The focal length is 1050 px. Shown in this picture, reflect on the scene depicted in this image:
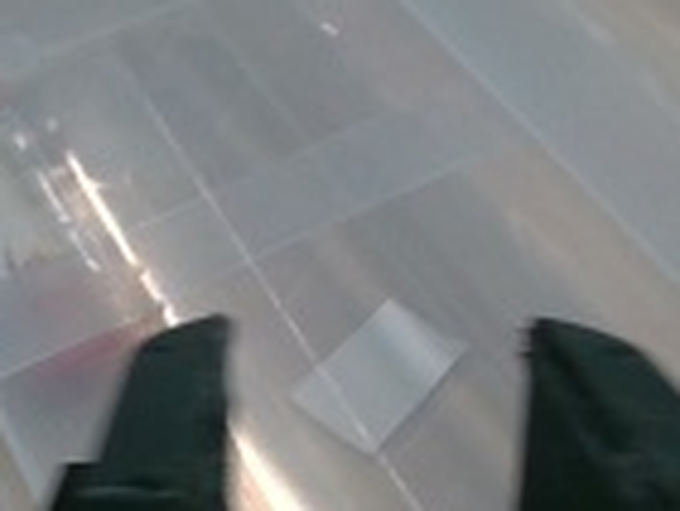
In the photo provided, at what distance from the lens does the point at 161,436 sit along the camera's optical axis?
82 mm

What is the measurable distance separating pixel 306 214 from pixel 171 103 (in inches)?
2.25

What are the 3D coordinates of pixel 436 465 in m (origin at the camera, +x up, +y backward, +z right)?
(-0.057, -0.281, 0.026)

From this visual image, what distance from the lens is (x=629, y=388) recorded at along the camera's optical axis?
0.088 meters

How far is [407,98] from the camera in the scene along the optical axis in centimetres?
32.7

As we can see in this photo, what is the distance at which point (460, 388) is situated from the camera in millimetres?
289

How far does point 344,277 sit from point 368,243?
13 mm

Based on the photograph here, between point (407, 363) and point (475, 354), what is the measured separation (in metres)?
0.019

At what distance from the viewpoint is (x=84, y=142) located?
12.60 inches

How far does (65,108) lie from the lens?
32.4 centimetres

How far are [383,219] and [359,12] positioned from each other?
0.072 m

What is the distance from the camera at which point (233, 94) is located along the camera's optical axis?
13.06 inches

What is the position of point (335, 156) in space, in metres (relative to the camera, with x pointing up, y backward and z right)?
(0.029, -0.322, -0.002)

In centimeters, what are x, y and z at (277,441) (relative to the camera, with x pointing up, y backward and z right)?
(-5.1, -28.4, -1.7)

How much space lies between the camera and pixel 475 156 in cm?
31.5

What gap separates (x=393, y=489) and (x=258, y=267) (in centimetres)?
7.6

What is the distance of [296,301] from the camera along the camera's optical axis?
30.3 centimetres
